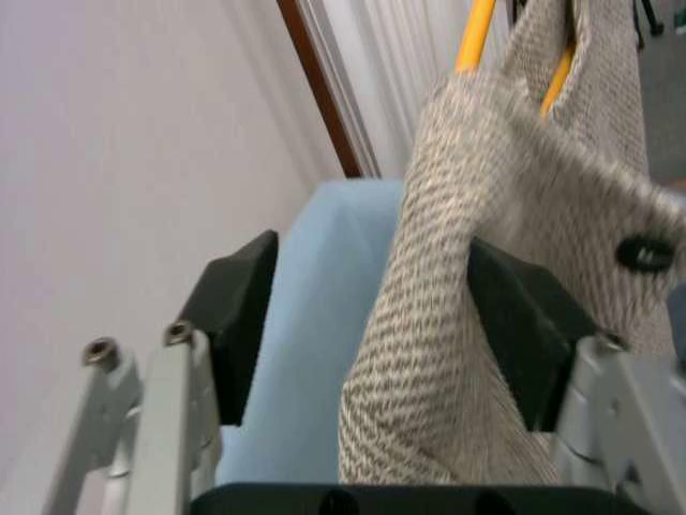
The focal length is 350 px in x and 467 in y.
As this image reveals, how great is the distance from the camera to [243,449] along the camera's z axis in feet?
1.555
